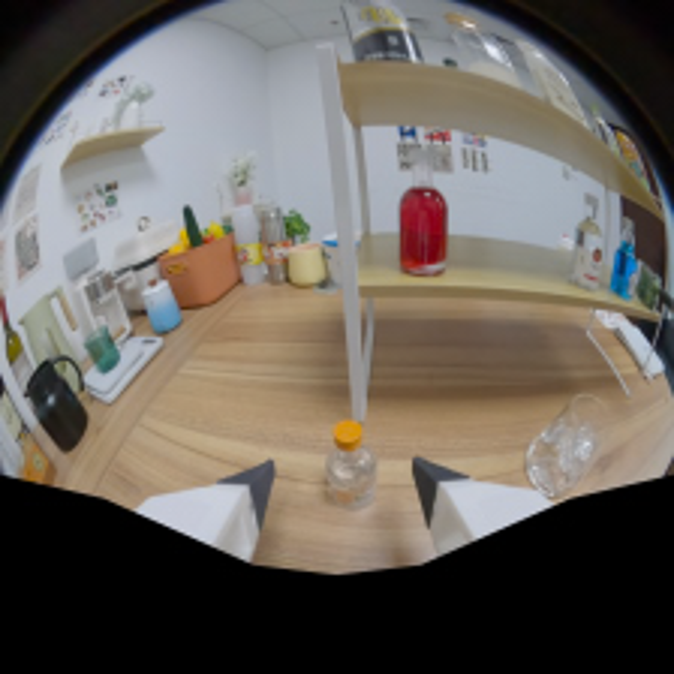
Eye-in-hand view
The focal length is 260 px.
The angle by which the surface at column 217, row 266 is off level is 82 degrees.
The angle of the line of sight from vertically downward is 57 degrees.
